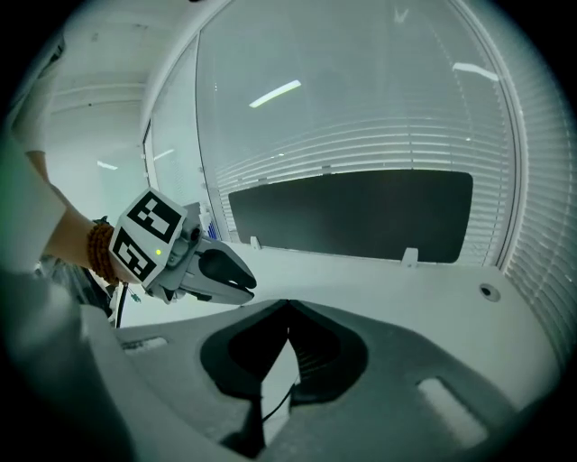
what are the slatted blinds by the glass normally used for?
They block or adjust light and give privacy.
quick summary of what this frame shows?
A fisheye view over a white table in an office-like room, with gripper jaws in the foreground, a person's arm beside a second gripper with black-and-white markers on the left, and a dark panel in front of glass and blinds.
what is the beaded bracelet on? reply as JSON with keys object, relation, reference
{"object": "beaded bracelet", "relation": "on", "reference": "person's wrist"}
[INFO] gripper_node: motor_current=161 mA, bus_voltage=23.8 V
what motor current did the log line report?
161 mA
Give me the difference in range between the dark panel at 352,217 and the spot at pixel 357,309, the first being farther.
around 4.3 inches
